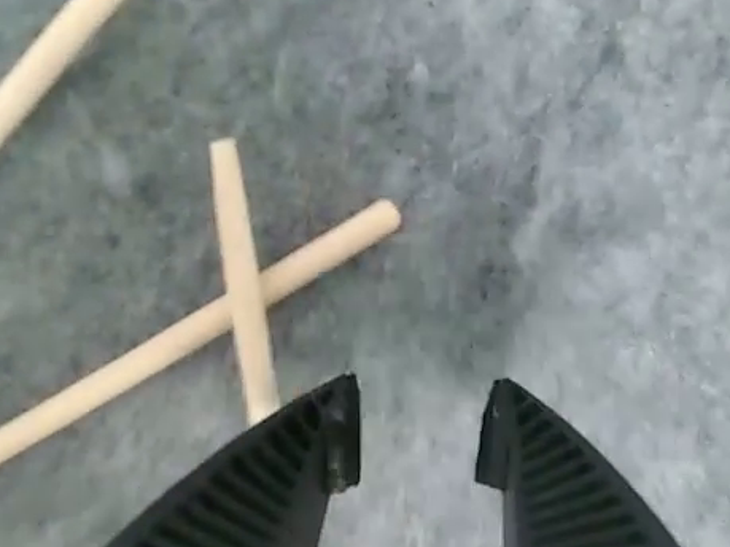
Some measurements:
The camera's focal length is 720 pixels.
Would you say the spot at pixel (336, 372) sits under 6 centimeters away from the camera? (yes/no) Answer: No.
Would you say the spot at pixel (255, 188) sits under 8 centimeters away from the camera? (yes/no) Answer: No.
Would you say the spot at pixel (5, 455) sits under 20 centimeters away from the camera? (yes/no) Answer: Yes.
Would you say the spot at pixel (678, 75) sits under 30 centimeters away from the camera? (yes/no) Answer: Yes.
